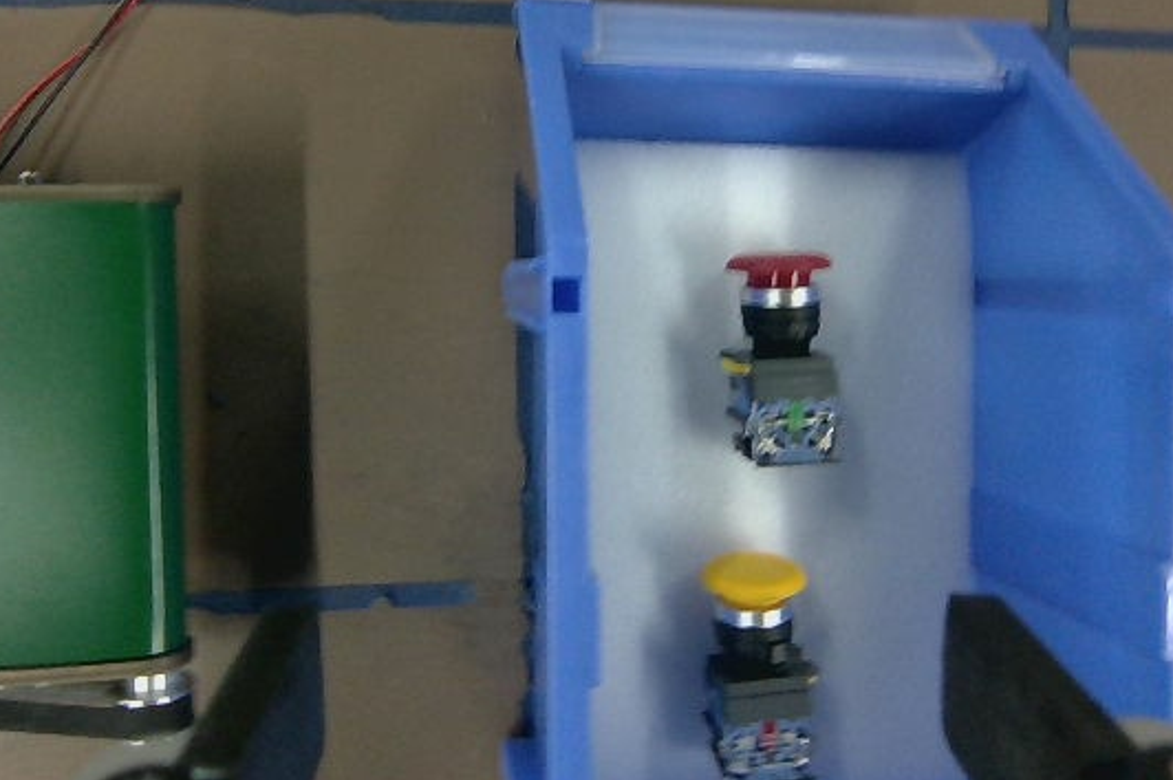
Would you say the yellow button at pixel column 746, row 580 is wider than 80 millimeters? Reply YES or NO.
NO

